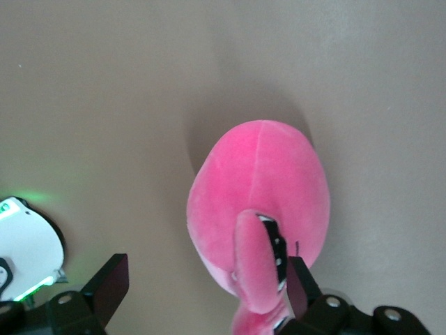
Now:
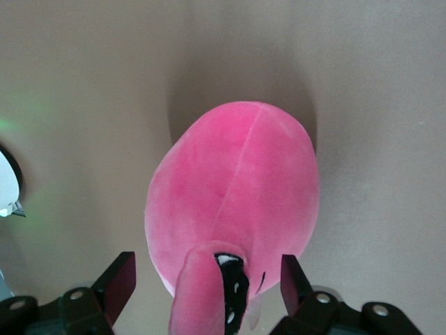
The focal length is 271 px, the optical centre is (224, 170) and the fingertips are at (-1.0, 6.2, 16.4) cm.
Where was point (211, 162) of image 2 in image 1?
[235, 164]
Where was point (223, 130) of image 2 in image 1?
[239, 141]
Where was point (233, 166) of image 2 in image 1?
[253, 162]
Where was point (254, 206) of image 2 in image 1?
[275, 187]
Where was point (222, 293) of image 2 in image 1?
[268, 238]
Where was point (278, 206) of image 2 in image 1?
[294, 185]
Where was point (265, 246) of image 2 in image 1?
[292, 217]
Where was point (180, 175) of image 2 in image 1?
[213, 181]
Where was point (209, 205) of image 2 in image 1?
[242, 193]
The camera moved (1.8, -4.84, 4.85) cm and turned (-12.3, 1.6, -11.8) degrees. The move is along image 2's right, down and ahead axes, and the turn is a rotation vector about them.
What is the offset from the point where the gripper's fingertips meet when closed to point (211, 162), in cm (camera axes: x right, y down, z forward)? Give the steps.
In image 1: (235, 164)
Lens distortion: small
With the camera's turn undone = (235, 164) rotated by (12.3, -1.6, 11.8) degrees = (235, 107)
Parallax in y = 107 − 162 = -55 px
Pixels from centre = 107 − 170 = -63 px
Depth = (focal length × move down − pixels from centre × move ahead) ÷ parallax = (271 × (-4.84) − (-63) × 4.85) ÷ (-55) = (-1311.64 − (-305.55)) ÷ (-55) = -1006.09 ÷ (-55) = 18.3 cm
Right of the camera = (x − centre x) × depth ÷ focal length = (211 − 224) × 18.3 ÷ 271 = -0.9 cm
Down from the camera = (y − centre y) × depth ÷ focal length = (162 − 170) × 18.3 ÷ 271 = -0.5 cm
From the fingertips = (right, down, depth) − fingertips = (-0.9, -0.5, 18.3) − (-1.0, 6.2, 16.4) = (0.1, -6.7, 1.9) cm
Is that point where the fingertips would close? no
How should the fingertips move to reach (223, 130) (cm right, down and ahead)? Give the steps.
In image 1: (239, 141)
Lens distortion: small
With the camera's turn undone = (239, 141) rotated by (12.3, -1.6, 11.8) degrees = (244, 83)
Parallax in y = 83 − 130 = -47 px
Pixels from centre = 83 − 170 = -87 px
Depth = (focal length × move down − pixels from centre × move ahead) ÷ parallax = (271 × (-4.84) − (-87) × 4.85) ÷ (-47) = (-1311.64 − (-421.95)) ÷ (-47) = -889.69 ÷ (-47) = 18.9 cm
Right of the camera = (x − centre x) × depth ÷ focal length = (223 − 224) × 18.9 ÷ 271 = -0.1 cm
Down from the camera = (y − centre y) × depth ÷ focal length = (130 − 170) × 18.9 ÷ 271 = -2.8 cm
From the fingertips = (right, down, depth) − fingertips = (-0.1, -2.8, 18.9) − (-1.0, 6.2, 16.4) = (0.9, -9.0, 2.5) cm
Is that point where the fingertips would close? no
